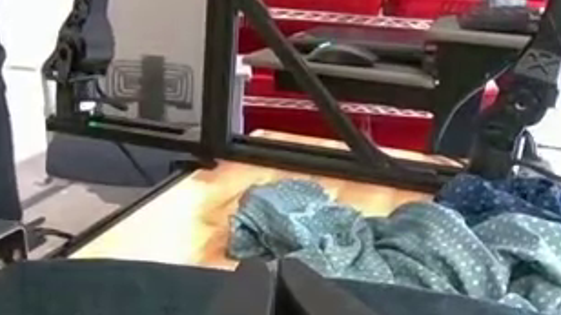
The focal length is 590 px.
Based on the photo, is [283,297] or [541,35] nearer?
[283,297]

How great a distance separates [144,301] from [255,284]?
259 mm

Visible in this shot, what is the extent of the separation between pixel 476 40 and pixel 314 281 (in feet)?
3.434

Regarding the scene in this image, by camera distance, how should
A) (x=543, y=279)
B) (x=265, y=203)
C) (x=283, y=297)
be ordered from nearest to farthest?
(x=283, y=297)
(x=543, y=279)
(x=265, y=203)

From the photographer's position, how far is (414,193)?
0.763 meters

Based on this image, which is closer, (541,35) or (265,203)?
(265,203)

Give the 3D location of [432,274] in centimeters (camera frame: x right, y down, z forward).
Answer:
(10.0, 7.8, 40.2)

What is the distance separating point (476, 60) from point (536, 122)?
393mm

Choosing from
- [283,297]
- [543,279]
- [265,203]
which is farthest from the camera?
[265,203]

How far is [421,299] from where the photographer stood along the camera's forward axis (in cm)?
32.0

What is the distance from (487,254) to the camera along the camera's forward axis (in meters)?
0.403

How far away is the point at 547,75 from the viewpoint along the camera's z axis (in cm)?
68.4

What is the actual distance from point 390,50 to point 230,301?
1162 millimetres

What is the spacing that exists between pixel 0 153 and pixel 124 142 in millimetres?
429

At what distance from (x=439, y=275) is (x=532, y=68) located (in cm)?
38.1

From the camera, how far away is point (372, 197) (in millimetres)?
731

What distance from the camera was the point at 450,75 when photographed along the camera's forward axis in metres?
1.065

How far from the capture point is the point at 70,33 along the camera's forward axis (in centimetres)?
82.0

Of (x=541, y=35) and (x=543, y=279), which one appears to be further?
(x=541, y=35)

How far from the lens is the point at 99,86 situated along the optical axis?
0.903 m

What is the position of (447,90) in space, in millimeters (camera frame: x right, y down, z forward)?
(284, -115, 1061)

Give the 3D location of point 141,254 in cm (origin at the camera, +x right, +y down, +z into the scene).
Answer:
(-12.5, 8.6, 51.6)

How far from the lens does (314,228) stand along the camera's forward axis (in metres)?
0.503
